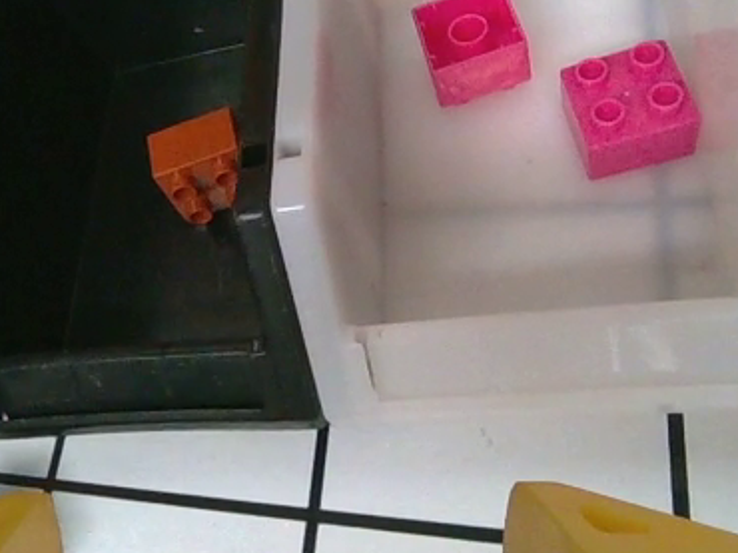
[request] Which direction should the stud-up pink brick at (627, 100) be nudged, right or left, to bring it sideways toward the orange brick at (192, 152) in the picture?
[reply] Left
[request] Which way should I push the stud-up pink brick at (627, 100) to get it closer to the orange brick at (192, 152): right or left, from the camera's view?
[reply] Left
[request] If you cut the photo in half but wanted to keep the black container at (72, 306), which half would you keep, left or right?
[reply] Left
